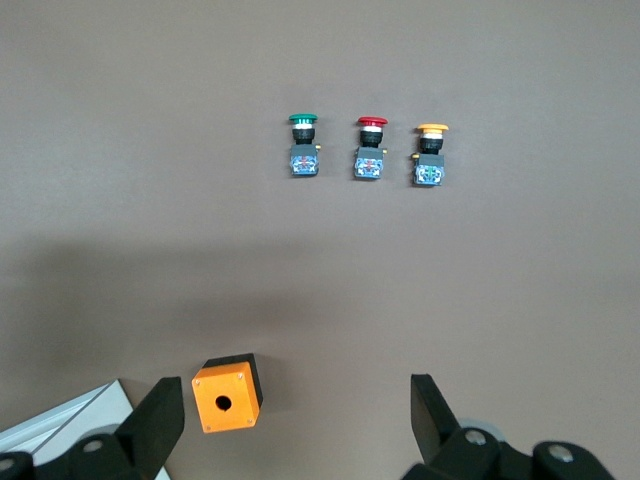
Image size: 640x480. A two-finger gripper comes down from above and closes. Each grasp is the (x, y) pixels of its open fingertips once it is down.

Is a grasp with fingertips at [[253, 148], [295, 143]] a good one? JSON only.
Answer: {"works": false, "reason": "finger_hits_object"}

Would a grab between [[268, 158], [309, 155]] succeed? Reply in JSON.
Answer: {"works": false, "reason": "finger_hits_object"}

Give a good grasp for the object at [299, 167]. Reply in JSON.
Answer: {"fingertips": [[285, 145], [326, 145]]}

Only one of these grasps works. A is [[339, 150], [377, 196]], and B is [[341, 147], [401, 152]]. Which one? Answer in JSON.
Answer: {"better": "B", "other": "slips"}

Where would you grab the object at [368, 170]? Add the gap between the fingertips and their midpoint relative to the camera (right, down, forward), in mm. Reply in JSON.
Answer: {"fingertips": [[350, 147], [392, 150]], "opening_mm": 57, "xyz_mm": [65, -123, 513]}

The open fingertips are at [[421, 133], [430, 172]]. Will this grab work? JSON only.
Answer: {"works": false, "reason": "too_narrow"}

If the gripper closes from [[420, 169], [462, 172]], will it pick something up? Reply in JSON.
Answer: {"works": false, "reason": "finger_hits_object"}

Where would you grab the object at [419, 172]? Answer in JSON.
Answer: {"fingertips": [[404, 155], [447, 157]]}

